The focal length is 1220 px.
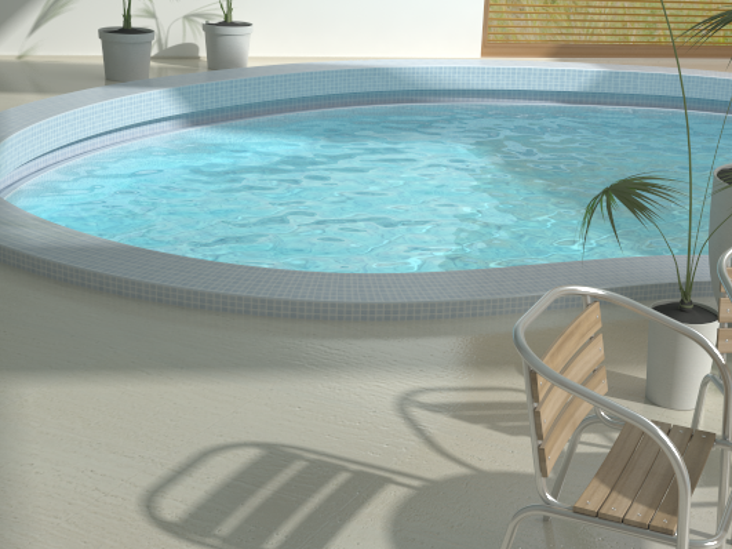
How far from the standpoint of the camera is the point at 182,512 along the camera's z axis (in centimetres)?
348

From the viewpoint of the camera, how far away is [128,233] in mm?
6704

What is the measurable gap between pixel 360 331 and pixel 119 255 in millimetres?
1176

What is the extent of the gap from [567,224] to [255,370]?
3.28 meters

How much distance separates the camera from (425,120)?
9855 mm

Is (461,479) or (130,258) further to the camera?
(130,258)

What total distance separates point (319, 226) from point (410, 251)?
2.10 feet

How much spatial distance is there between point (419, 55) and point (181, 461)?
7.90 meters

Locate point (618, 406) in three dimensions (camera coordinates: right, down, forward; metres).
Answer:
(0.55, 0.29, 2.65)

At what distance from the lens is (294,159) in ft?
27.7

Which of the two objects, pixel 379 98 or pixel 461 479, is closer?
pixel 461 479

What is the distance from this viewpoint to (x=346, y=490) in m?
3.61

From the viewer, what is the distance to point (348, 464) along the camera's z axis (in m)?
3.76

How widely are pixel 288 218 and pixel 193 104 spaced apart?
2372 millimetres

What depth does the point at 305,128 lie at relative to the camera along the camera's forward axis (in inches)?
368

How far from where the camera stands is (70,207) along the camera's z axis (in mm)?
7128

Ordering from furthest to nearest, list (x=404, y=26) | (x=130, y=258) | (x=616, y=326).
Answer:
(x=404, y=26) > (x=130, y=258) > (x=616, y=326)

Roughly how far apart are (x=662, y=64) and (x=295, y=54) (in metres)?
3.63

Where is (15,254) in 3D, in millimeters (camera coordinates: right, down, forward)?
(-1460, -89, 5326)

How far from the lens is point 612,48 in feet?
39.0

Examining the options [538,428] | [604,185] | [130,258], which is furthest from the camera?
[604,185]

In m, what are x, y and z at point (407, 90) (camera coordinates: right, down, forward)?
(0.36, -1.59, 10.50)
